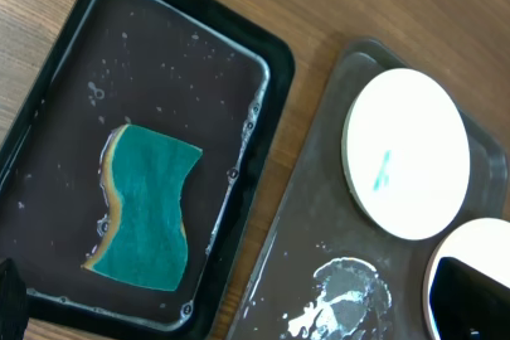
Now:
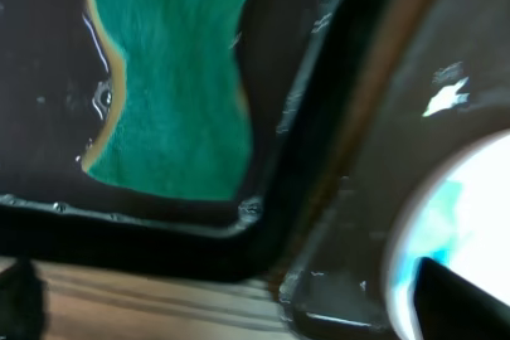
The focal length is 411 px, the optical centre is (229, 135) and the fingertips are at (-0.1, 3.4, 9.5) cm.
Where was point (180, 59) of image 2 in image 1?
[152, 203]
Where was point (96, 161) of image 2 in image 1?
[98, 260]
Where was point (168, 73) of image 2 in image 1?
[145, 210]
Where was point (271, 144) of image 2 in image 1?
[199, 264]
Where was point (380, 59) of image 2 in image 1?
[264, 213]
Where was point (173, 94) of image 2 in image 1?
[147, 221]
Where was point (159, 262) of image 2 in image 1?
[127, 337]
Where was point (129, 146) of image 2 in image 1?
[118, 251]
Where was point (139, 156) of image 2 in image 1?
[124, 257]
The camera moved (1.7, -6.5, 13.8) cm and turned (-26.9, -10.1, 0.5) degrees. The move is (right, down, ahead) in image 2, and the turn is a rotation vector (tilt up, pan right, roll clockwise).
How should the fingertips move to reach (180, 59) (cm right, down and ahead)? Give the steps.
Match in image 1: (152, 203)
Lens distortion: small
Corrected for the turn = (152, 203) rotated by (26.9, 10.1, -0.5) degrees = (225, 6)
Parallax in y = 6 - 59 = -53 px
Pixels from centre = 6 - 135 = -129 px
Depth = (focal length * move down - pixels from centre * move ahead) / parallax = (411 * (-6.5) - (-129) * 13.8) / (-53) = (-2671.5 - (-1780.2)) / (-53) = -891.3 / (-53) = 16.8 cm
Right of the camera = (x - centre x) * depth / focal length = (180 - 229) * 16.8 / 411 = -2.0 cm
Down from the camera = (y - centre y) * depth / focal length = (59 - 135) * 16.8 / 411 = -3.1 cm
Offset = (right, down, depth) - fingertips = (-2.0, -3.1, 16.8) - (-0.1, 3.4, 9.5) = (-1.9, -6.5, 7.3) cm
If I closed now, would that point be between the fingertips? no
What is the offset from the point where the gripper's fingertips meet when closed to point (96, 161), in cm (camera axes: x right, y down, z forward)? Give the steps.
Match in image 1: (98, 260)
Lens distortion: small
Corrected for the turn = (98, 260) rotated by (26.9, 10.1, -0.5) degrees = (178, 62)
Parallax in y = 62 - 161 = -99 px
Pixels from centre = 62 - 135 = -73 px
Depth = (focal length * move down - pixels from centre * move ahead) / parallax = (411 * (-6.5) - (-73) * 13.8) / (-99) = (-2671.5 - (-1007.4)) / (-99) = -1664.1 / (-99) = 16.8 cm
Right of the camera = (x - centre x) * depth / focal length = (96 - 229) * 16.8 / 411 = -5.4 cm
Down from the camera = (y - centre y) * depth / focal length = (161 - 135) * 16.8 / 411 = 1.1 cm
Offset = (right, down, depth) - fingertips = (-5.4, 1.1, 16.8) - (-0.1, 3.4, 9.5) = (-5.3, -2.3, 7.3) cm
If I closed now, would that point be between the fingertips? no
